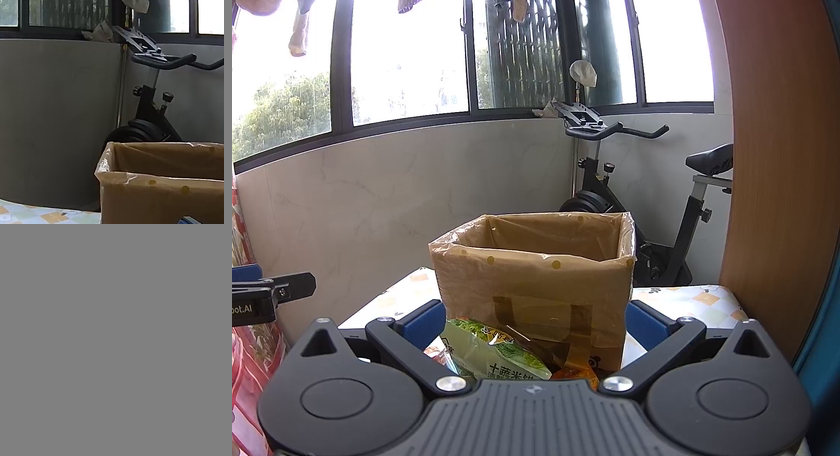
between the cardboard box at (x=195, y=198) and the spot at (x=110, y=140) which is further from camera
The spot at (x=110, y=140) lies farther out.
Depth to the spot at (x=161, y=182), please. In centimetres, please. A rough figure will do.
The spot at (x=161, y=182) sits about 38 centimeters away.
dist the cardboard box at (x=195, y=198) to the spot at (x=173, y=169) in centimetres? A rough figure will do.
Somewhere around 20 centimeters.
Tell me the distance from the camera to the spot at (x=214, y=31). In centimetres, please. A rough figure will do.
The spot at (x=214, y=31) sits about 165 centimeters away.
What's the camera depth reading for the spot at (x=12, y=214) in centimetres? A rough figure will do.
70 centimeters or so.
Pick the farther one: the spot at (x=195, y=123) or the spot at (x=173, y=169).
The spot at (x=195, y=123), it's more distant.
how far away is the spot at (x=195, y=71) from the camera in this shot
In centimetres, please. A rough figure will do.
About 159 centimeters from the camera.
